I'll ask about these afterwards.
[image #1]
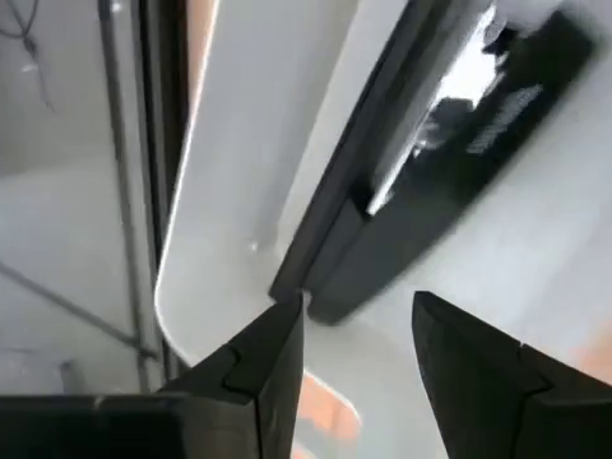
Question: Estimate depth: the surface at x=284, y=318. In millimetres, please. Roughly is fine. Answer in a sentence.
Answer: Its depth is about 89 millimetres.

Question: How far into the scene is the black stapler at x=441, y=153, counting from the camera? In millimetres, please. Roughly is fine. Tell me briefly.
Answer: 152 millimetres, roughly.

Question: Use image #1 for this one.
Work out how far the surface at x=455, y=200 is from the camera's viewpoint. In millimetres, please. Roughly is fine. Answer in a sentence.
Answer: That's 163 millimetres.

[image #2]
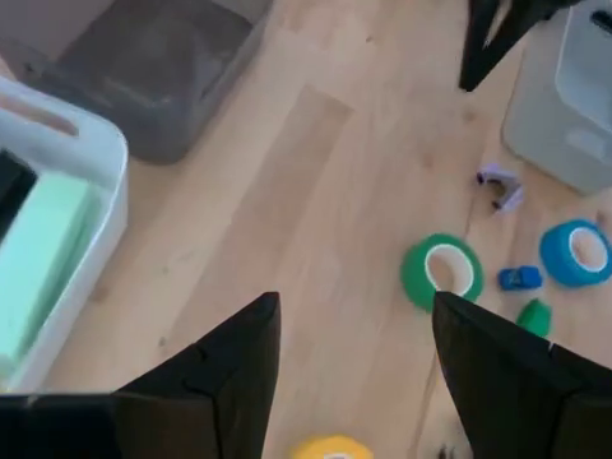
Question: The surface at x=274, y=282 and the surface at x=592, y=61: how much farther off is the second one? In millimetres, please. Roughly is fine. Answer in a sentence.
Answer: The surface at x=592, y=61 is farther by 172 millimetres.

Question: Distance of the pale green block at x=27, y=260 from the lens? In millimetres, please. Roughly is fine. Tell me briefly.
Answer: Depth: 225 millimetres.

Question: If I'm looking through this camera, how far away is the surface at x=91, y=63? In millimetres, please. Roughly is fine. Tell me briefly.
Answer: Maybe 332 millimetres.

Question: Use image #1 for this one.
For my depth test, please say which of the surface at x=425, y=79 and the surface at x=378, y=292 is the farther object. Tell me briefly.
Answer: The surface at x=378, y=292.

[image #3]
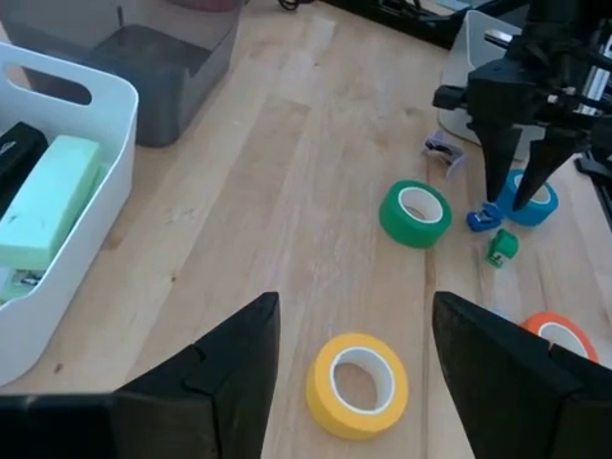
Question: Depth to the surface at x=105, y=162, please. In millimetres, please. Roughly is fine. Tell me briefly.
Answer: About 312 millimetres.

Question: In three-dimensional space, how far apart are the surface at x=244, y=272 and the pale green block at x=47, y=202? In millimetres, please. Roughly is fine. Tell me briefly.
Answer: About 131 millimetres, straight-line.

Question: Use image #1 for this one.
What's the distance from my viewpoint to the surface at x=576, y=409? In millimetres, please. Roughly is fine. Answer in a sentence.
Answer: Its depth is about 47 millimetres.

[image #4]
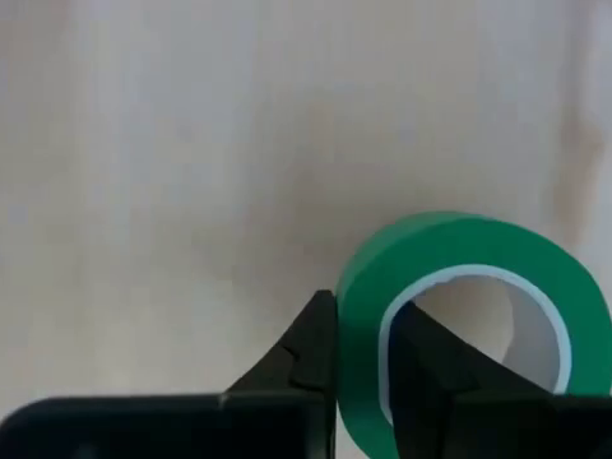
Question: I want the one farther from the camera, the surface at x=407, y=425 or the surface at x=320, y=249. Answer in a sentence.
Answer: It would be the surface at x=320, y=249.

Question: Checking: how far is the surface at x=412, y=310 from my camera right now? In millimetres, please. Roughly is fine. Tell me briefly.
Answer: Somewhere near 91 millimetres.

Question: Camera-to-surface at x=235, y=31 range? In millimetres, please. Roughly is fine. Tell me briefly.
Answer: Maybe 113 millimetres.

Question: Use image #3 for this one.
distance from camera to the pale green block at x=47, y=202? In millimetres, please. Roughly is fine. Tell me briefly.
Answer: Maybe 242 millimetres.

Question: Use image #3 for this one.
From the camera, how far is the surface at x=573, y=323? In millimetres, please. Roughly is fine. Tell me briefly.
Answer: Looks like 358 millimetres.

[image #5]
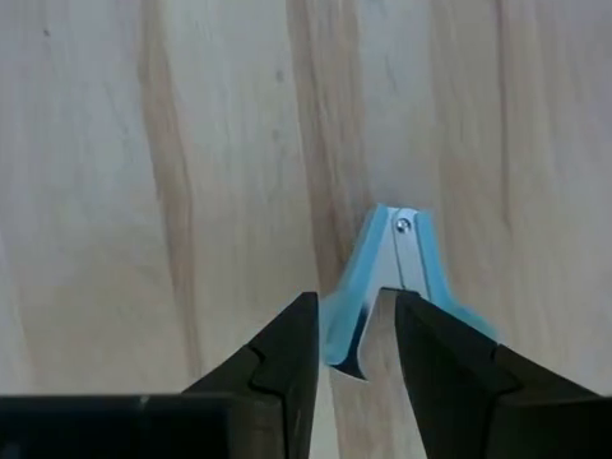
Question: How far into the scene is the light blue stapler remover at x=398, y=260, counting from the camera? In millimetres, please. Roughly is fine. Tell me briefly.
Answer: Looks like 125 millimetres.

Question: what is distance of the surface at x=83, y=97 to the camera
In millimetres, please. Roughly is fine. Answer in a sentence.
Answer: I'd estimate 122 millimetres.

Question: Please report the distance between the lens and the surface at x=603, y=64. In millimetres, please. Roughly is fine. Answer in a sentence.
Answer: Its depth is about 143 millimetres.

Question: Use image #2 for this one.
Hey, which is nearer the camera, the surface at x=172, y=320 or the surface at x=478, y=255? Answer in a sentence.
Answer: That would be the surface at x=172, y=320.

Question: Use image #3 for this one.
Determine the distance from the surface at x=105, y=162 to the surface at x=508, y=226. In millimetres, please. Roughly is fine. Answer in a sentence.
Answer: That's roughly 378 millimetres.

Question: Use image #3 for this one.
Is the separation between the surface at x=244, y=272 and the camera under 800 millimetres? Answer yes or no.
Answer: yes

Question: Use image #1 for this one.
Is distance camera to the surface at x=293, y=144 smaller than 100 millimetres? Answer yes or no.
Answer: no

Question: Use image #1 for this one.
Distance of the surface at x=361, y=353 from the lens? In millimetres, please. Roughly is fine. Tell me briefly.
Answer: About 221 millimetres.

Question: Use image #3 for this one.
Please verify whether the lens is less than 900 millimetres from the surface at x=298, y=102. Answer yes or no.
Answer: yes

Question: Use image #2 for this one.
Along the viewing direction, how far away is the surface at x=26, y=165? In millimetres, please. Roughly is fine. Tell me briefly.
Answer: Around 258 millimetres.

